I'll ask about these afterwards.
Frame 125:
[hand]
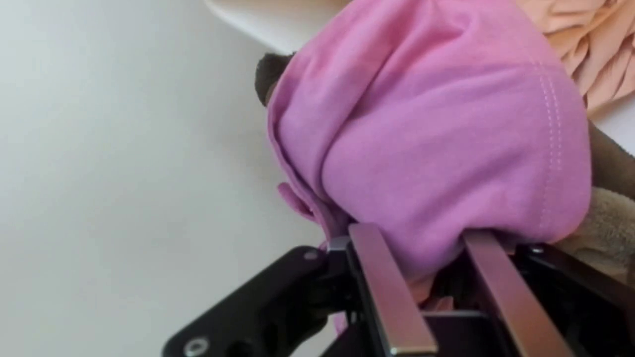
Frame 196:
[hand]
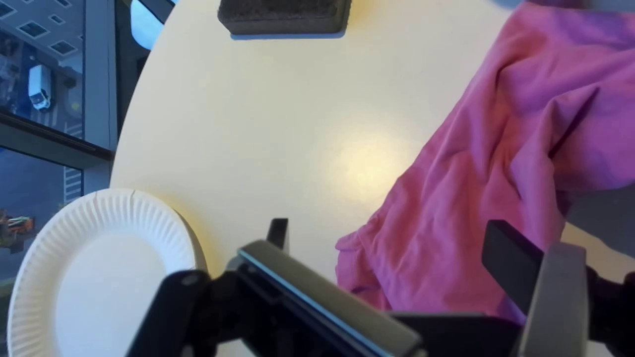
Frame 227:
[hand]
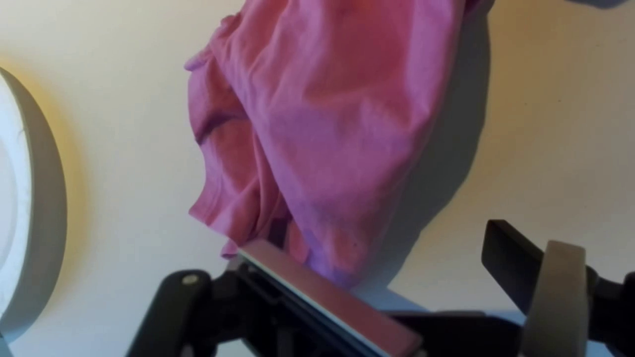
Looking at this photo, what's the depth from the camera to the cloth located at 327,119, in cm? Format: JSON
{"value_cm": 14.4}
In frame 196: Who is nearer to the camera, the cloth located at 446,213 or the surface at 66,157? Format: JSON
{"value": "cloth located at 446,213"}
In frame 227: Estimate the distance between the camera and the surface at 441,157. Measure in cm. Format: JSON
{"value_cm": 17.9}
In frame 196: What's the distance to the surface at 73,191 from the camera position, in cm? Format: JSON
{"value_cm": 169.4}
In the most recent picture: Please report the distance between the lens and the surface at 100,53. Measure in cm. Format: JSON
{"value_cm": 23.8}
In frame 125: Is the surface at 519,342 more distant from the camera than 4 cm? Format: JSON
{"value": true}
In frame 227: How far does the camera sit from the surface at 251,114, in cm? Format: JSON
{"value_cm": 17.0}
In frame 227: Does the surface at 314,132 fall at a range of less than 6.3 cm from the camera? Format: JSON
{"value": false}
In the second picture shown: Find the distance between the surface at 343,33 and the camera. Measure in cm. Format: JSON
{"value_cm": 34.5}
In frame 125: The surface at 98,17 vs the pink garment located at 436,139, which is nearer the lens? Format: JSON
{"value": "pink garment located at 436,139"}
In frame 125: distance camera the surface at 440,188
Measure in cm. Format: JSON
{"value_cm": 11.4}
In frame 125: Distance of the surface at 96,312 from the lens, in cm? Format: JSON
{"value_cm": 41.9}
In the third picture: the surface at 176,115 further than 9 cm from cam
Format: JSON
{"value": true}
